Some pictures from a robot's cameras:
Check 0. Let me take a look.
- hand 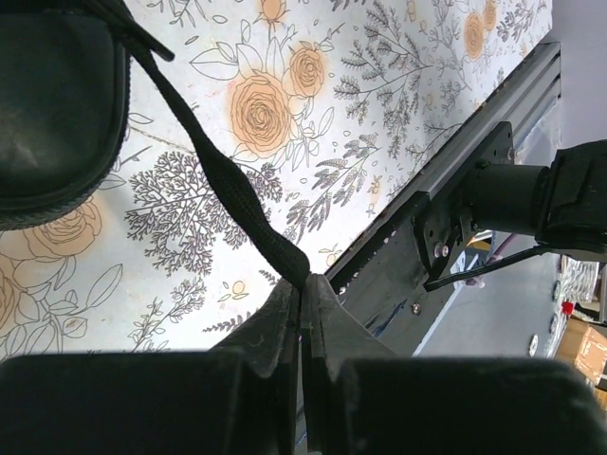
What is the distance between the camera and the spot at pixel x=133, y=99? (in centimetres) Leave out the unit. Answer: 16.5
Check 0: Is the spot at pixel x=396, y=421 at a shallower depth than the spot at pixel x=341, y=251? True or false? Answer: True.
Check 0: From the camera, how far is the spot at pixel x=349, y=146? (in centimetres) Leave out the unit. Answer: 26.4
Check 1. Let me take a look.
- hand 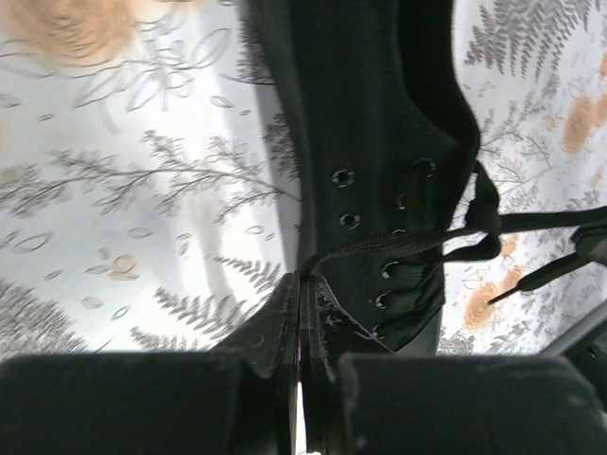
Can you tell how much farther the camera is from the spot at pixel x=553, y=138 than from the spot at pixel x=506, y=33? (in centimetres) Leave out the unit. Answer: 6.5
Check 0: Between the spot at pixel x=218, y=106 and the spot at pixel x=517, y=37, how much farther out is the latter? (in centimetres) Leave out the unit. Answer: 24.8
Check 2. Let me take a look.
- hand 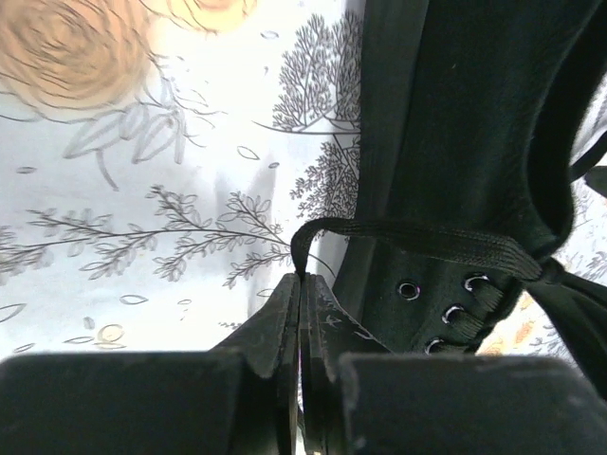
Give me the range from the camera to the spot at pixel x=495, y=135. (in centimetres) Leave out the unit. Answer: 11.7
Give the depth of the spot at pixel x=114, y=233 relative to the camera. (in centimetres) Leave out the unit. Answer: 12.6
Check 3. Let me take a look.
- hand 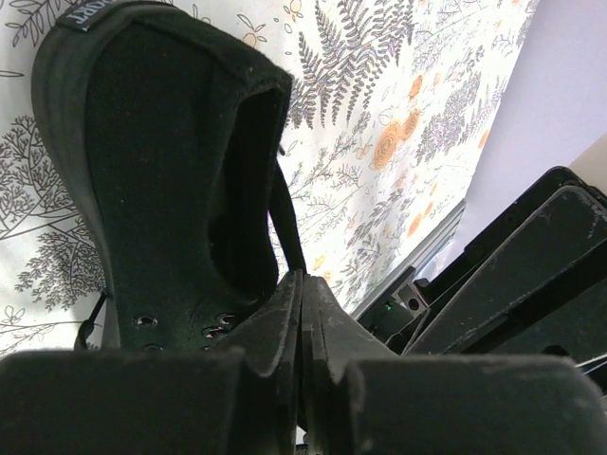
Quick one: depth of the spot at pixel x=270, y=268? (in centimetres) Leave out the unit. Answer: 15.7
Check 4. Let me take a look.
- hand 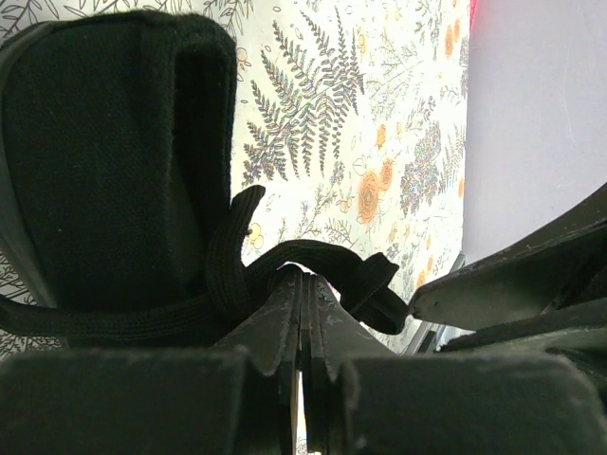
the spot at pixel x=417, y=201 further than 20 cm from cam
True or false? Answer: True.
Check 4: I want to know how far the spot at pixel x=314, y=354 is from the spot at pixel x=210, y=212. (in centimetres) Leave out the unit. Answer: 6.0
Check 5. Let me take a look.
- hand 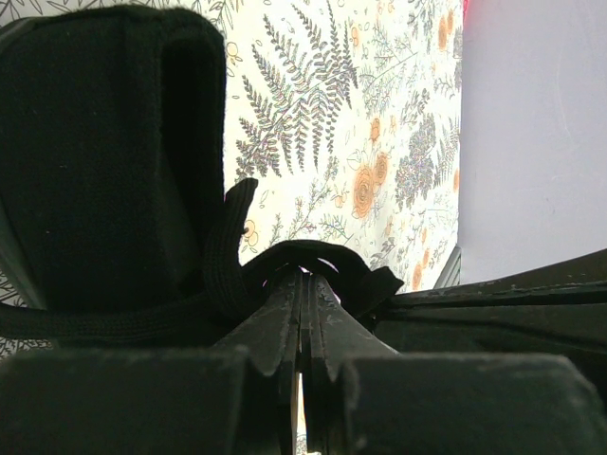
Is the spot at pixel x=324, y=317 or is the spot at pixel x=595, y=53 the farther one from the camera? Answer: spot at pixel x=595, y=53
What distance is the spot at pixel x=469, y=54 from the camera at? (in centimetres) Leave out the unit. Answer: 61.0
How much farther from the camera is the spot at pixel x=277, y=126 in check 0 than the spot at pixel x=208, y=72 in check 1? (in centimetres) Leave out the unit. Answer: 5.8
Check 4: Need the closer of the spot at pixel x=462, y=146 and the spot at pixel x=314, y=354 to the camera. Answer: spot at pixel x=314, y=354
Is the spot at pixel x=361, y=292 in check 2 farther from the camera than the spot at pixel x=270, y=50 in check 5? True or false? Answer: False.
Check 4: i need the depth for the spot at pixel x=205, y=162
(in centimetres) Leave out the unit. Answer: 11.3
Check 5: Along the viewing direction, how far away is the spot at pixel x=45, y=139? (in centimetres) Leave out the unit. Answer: 9.1
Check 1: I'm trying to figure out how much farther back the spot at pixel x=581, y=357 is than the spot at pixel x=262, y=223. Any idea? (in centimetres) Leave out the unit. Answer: 26.5
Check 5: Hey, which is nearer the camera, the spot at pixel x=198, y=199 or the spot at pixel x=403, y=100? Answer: spot at pixel x=198, y=199
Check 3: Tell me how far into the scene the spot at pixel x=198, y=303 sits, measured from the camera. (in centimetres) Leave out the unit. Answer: 15.2
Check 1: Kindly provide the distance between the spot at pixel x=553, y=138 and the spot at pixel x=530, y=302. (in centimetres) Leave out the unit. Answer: 15.3
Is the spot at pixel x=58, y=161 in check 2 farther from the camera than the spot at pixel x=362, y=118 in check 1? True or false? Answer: False.
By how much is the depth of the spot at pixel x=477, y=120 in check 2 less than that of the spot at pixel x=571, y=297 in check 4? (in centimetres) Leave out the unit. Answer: 3.7
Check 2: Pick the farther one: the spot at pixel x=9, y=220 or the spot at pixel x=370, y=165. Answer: spot at pixel x=370, y=165
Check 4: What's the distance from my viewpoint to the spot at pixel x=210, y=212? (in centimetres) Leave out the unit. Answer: 12.0
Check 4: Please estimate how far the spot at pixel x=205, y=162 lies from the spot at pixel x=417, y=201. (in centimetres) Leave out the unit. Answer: 38.9
